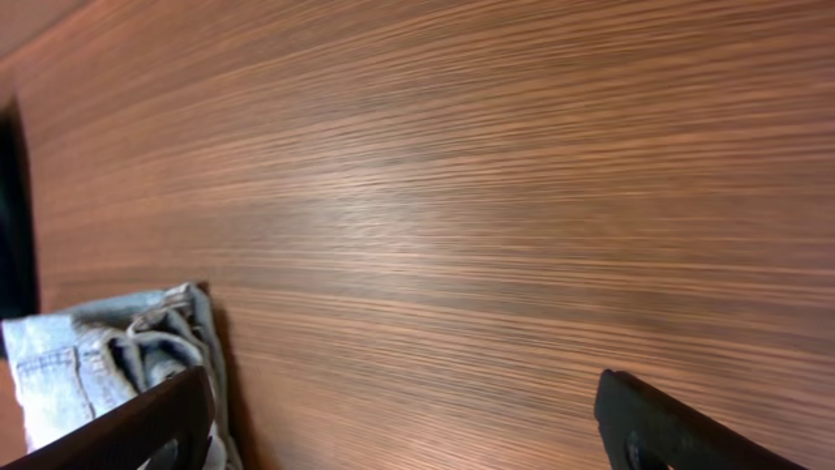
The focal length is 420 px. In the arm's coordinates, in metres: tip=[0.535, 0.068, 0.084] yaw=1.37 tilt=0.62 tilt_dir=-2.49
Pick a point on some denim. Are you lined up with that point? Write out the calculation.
Denim: pixel (94, 351)
Where the gripper would land if lowered vertically: (521, 311)
Offset right in the picture ~ -0.248 m
Offset up in the picture ~ -0.043 m
Picture right, in the arm's axes = (cos(yaw), sin(yaw)) = (cos(1.37), sin(1.37)) = (0.199, 0.980)
Picture up, in the arm's axes = (-sin(yaw), cos(yaw)) = (-0.980, 0.199)
Move = offset right * picture right + offset up * picture up = -0.248 * (0.199, 0.980) + (-0.043) * (-0.980, 0.199) = (-0.007, -0.252) m
Goal = tip + move = (0.535, 0.068) + (-0.007, -0.252) = (0.528, -0.184) m
Distance to move = sqrt((-0.007)**2 + (-0.252)**2) = 0.252 m
Lined up (within 0.02 m)? 0.252 >= 0.02, so no
